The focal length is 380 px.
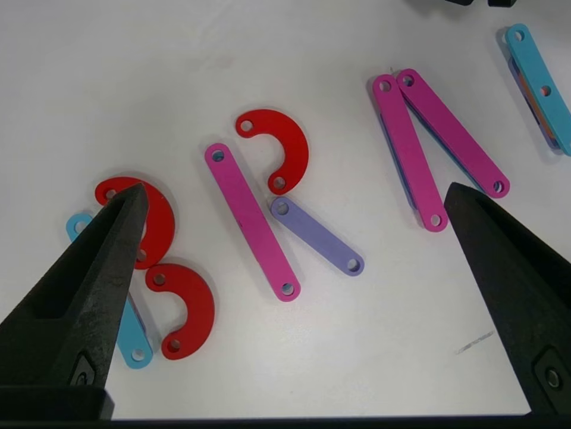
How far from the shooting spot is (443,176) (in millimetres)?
319

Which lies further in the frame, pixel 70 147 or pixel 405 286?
pixel 405 286

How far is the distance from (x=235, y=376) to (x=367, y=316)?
113 millimetres

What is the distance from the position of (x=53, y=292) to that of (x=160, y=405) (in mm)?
247

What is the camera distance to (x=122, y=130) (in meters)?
0.286

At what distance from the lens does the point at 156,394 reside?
0.285 metres

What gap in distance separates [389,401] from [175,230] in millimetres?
216

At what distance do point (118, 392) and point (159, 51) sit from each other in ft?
0.856

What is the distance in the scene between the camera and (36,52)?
0.920 feet

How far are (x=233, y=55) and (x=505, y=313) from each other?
0.884 feet

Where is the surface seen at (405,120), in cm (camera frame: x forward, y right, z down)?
(30.3, 9.4, -7.4)

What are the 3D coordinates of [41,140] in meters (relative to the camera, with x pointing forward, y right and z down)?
(0.279, -0.183, -0.056)

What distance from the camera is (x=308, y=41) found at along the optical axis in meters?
0.307

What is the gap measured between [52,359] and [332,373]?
269mm

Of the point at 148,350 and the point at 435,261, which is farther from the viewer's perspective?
the point at 435,261

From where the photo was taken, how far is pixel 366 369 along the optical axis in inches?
12.06

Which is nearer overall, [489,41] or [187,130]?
[187,130]

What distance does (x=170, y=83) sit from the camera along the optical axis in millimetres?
292

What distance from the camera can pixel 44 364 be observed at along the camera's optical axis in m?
0.064

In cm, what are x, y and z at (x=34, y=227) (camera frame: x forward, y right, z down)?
(27.7, -18.7, 1.0)

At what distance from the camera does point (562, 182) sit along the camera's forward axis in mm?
332
